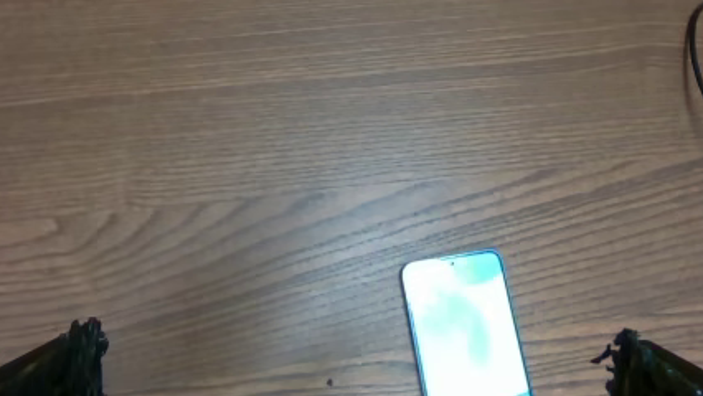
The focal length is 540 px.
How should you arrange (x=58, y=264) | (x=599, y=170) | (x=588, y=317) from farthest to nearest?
(x=599, y=170)
(x=588, y=317)
(x=58, y=264)

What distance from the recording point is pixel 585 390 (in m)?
0.39

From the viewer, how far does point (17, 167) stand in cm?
38.3

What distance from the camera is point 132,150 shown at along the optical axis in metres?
0.39

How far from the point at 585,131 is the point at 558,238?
0.310 ft

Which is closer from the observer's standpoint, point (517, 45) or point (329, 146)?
point (329, 146)

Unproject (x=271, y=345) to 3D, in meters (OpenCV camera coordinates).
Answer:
(-0.055, 0.101, 0.374)

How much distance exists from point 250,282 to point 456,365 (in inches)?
6.09

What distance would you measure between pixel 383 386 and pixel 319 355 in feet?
0.16

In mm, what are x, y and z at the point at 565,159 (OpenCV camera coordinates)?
(172, -31, 427)

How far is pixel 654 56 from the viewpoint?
0.46 metres

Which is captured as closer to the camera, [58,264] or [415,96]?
[58,264]

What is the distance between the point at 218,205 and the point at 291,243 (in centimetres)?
5.9

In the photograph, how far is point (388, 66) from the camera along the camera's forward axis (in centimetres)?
43.0

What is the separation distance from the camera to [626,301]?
406 mm

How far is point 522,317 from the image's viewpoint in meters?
0.40

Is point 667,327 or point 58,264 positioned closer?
point 58,264

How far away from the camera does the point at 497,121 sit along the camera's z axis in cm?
42.8

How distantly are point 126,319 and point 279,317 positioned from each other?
103 millimetres

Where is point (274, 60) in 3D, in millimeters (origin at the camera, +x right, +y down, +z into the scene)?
(-60, -109, 421)

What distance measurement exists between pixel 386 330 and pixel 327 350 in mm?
44

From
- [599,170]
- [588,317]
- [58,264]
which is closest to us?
[58,264]

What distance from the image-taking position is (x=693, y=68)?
45.2 centimetres
